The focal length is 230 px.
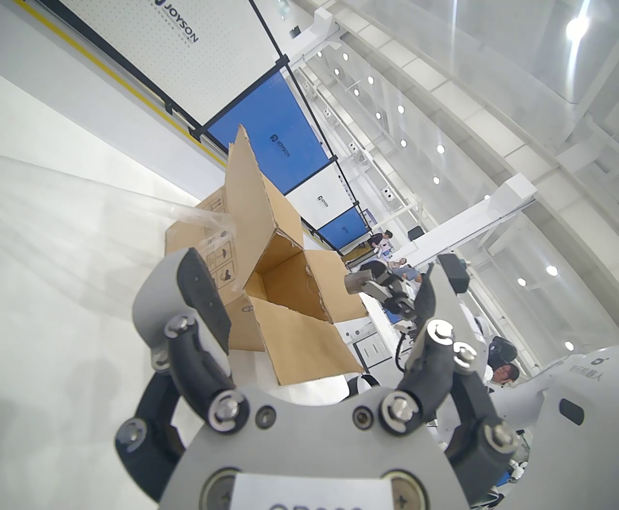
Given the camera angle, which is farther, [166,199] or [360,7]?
[360,7]

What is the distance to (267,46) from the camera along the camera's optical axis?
192.4 centimetres

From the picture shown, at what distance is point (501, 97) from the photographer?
14.722ft

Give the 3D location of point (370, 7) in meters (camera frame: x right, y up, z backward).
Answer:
(1.424, 6.525, -5.615)

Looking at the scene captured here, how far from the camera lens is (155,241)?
42.1 cm

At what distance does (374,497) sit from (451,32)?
281.10 inches

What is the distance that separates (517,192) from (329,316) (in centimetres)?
551.2

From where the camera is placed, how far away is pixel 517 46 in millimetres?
3664

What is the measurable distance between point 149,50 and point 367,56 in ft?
22.265

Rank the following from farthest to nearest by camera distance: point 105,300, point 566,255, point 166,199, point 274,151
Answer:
point 566,255 → point 274,151 → point 166,199 → point 105,300

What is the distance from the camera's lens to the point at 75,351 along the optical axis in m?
0.238

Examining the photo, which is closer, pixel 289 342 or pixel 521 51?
pixel 289 342

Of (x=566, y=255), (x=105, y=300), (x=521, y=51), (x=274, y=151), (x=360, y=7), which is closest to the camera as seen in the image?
(x=105, y=300)

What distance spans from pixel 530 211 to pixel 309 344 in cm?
650.0

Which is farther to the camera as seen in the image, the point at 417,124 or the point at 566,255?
the point at 417,124

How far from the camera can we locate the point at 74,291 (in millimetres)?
268

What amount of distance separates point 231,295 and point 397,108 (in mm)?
7823

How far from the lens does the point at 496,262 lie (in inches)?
247.54

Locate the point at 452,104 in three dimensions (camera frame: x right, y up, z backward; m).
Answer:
(3.119, 3.444, -5.074)

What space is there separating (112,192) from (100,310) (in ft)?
0.747

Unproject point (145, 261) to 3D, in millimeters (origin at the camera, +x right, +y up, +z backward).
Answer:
(-289, -10, -383)

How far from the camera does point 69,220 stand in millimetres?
304

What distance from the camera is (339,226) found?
485.1 cm
